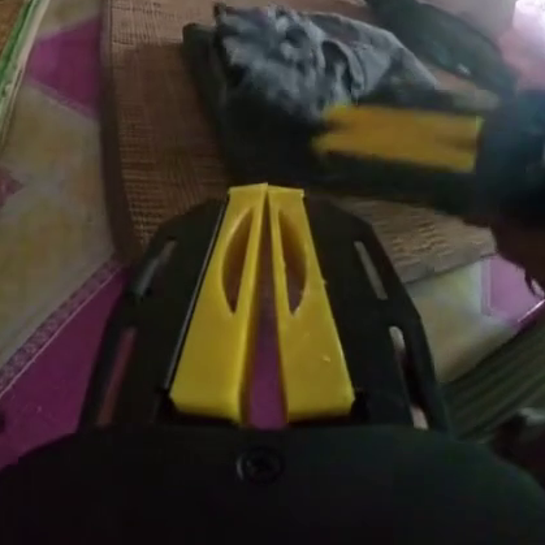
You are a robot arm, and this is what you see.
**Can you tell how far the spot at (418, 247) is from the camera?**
approx. 33.1 cm

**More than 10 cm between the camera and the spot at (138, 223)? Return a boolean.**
true

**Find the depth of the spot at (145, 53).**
approx. 35.5 cm

